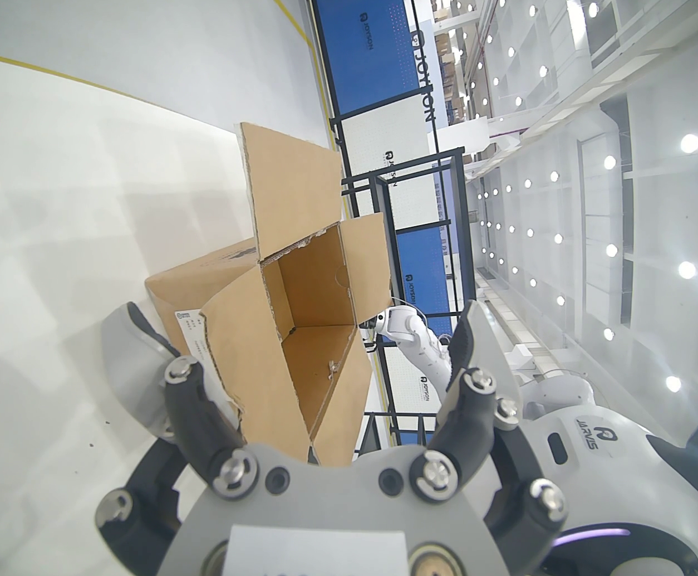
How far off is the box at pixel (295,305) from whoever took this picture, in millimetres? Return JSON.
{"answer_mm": 611}

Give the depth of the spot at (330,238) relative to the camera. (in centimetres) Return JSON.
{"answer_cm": 53.6}

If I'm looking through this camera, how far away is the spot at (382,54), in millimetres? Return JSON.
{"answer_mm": 2785}

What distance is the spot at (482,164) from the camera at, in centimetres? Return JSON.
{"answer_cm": 533.6}

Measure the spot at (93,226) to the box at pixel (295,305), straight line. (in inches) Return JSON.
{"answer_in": 15.7}

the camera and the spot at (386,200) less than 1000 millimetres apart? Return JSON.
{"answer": false}

